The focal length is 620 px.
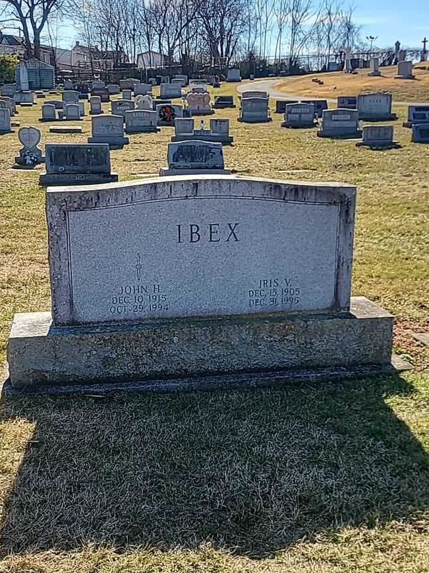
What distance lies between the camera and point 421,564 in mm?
2506

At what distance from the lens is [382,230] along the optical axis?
8895mm

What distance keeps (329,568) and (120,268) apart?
235 centimetres

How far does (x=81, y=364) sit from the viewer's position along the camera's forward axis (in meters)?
4.04

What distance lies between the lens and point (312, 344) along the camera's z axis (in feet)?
14.0

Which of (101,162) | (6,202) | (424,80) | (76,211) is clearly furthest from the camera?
(424,80)

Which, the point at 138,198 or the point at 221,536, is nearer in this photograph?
the point at 221,536

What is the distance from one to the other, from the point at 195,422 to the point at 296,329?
1035 millimetres

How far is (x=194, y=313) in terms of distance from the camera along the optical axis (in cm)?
428

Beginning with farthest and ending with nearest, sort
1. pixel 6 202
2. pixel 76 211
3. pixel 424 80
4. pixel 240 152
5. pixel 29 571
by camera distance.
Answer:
pixel 424 80
pixel 240 152
pixel 6 202
pixel 76 211
pixel 29 571

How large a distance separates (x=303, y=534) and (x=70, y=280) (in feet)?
7.34

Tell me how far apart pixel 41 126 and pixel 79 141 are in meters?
6.34

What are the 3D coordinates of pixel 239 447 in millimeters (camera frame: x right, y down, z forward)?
(138, 883, 3372)

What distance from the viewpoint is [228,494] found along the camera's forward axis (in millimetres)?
2978

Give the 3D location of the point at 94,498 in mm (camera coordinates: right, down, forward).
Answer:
(-579, 1023, 2936)

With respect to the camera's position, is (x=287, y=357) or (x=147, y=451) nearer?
(x=147, y=451)

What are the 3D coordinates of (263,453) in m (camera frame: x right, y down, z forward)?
(0.27, 0.90, 3.31)

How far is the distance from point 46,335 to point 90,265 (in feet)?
1.79

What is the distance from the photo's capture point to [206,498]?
2942 mm

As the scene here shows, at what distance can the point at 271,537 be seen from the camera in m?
2.68

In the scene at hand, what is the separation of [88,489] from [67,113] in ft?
93.5

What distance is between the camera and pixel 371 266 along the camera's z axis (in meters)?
7.08

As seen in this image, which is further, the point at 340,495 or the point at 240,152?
the point at 240,152
